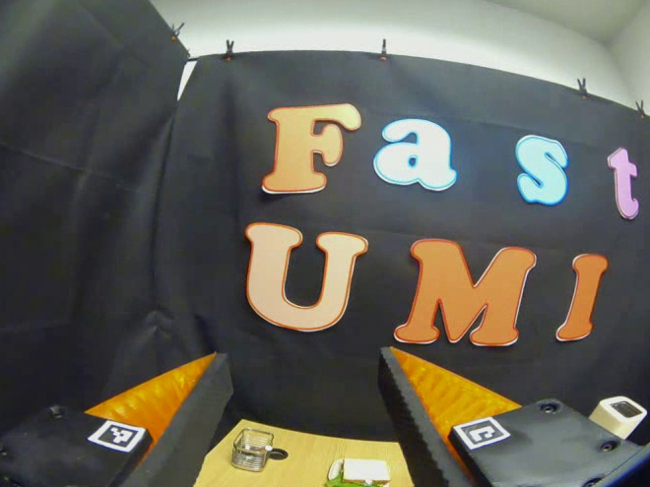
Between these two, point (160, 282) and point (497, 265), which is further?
point (160, 282)

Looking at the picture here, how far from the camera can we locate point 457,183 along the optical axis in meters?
0.674

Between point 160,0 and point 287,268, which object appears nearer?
point 287,268

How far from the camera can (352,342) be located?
2.287ft

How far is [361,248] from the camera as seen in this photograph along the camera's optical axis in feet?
2.285

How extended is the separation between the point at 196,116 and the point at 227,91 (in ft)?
0.387

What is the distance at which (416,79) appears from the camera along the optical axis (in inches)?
26.83

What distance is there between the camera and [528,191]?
65.4 cm

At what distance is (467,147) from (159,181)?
31.99 inches

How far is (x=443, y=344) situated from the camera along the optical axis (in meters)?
0.673

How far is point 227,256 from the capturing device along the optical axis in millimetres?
767

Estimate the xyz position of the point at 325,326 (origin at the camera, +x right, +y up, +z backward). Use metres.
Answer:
(0.004, -0.218, -0.707)

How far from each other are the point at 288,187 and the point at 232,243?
21.2cm

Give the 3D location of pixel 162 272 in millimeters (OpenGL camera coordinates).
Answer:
(-438, -97, -777)

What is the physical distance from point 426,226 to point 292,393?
556 mm

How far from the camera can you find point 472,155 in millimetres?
669
